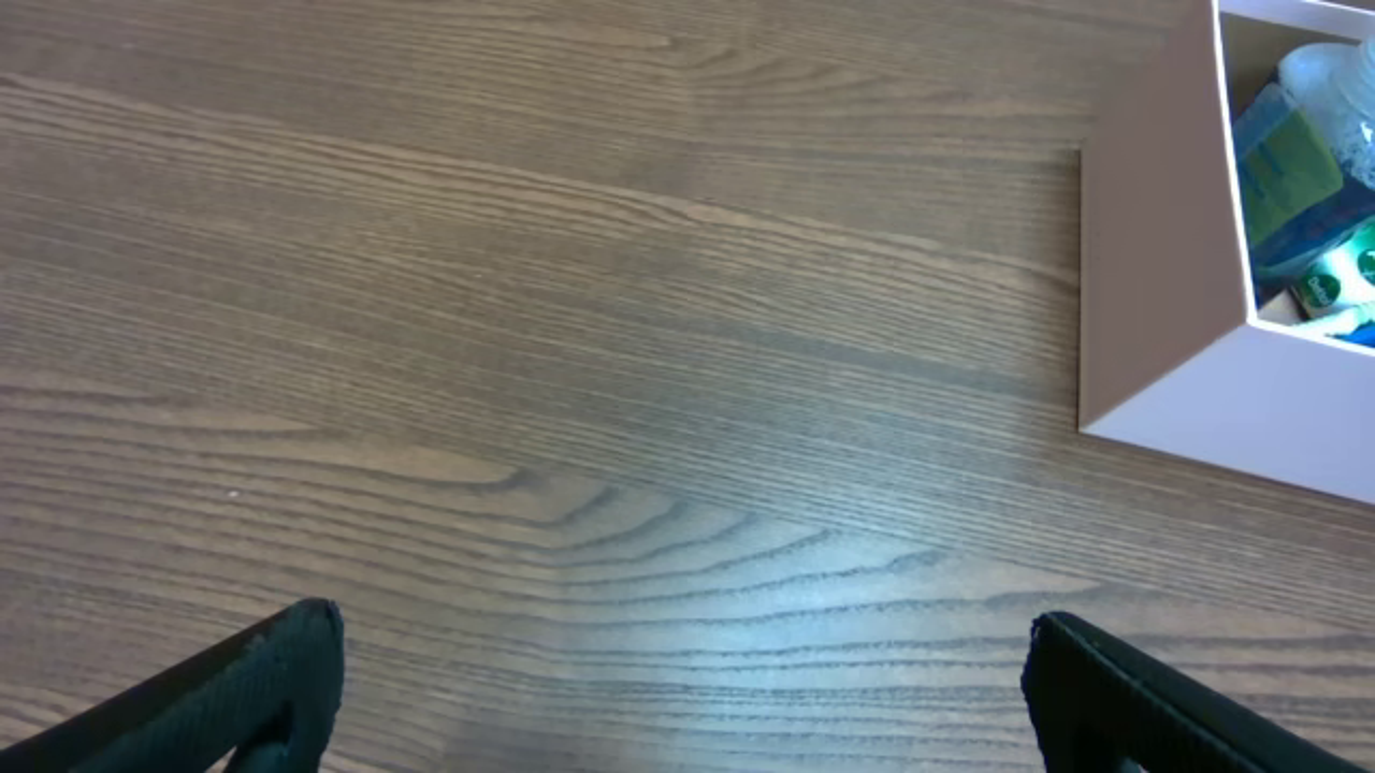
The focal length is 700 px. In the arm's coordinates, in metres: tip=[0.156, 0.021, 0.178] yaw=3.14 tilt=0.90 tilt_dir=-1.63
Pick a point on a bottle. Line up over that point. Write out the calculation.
Bottle: at (1305, 127)
Where the gripper would land: (651, 690)
Offset right in the picture ≈ 0.260 m
Offset up in the picture ≈ 0.210 m
Picture right, in the arm's axes = (cos(yaw), sin(yaw)) = (cos(3.14), sin(3.14)) = (-1.000, 0.002)
Picture up, in the arm's axes = (-sin(yaw), cos(yaw)) = (-0.002, -1.000)
Move = offset right · picture right + offset up · picture up = 0.260 · (-1.000, 0.002) + 0.210 · (-0.002, -1.000) = (-0.260, -0.209) m
New position = tip + move = (0.156, 0.021) + (-0.260, -0.209) = (-0.104, -0.188) m
Length of the move = √((-0.260)² + (-0.209)²) = 0.334 m
Lined up already (within 0.02 m)? 0.334 ≥ 0.02, so no
